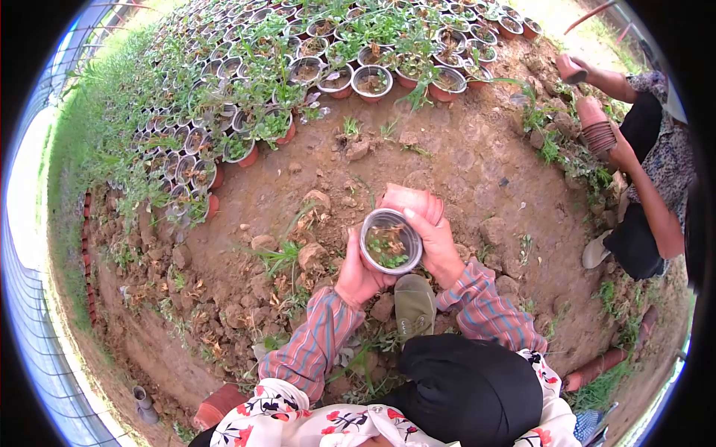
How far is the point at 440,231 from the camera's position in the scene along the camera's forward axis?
1.087ft

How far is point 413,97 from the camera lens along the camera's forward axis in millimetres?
398

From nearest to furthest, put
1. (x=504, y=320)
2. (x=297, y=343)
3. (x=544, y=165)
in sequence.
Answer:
(x=504, y=320) → (x=297, y=343) → (x=544, y=165)

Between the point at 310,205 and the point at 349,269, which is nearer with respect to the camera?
the point at 349,269

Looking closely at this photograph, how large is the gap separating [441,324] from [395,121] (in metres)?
0.525

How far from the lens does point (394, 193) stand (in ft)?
1.185

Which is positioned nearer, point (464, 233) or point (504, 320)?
point (504, 320)

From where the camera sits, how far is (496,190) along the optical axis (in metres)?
0.518

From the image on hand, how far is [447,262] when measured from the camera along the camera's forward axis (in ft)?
1.048

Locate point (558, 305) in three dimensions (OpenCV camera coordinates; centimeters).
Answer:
(63.0, 21.3, 46.5)

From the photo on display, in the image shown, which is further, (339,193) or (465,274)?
(339,193)

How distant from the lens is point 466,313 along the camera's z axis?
305 millimetres

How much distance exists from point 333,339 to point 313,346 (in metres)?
0.036

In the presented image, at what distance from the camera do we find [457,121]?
515mm

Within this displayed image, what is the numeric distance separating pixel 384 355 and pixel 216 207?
630mm

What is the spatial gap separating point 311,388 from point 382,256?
0.249 meters

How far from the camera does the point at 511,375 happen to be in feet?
0.464

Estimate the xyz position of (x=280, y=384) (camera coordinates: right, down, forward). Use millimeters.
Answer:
(-108, 219, 273)

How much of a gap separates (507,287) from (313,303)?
1.549 feet

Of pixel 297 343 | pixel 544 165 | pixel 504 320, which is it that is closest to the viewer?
pixel 504 320

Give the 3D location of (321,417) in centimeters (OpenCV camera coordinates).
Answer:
(-4.1, 22.9, 21.9)

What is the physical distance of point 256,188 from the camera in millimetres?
582

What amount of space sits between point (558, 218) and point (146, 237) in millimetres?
1393
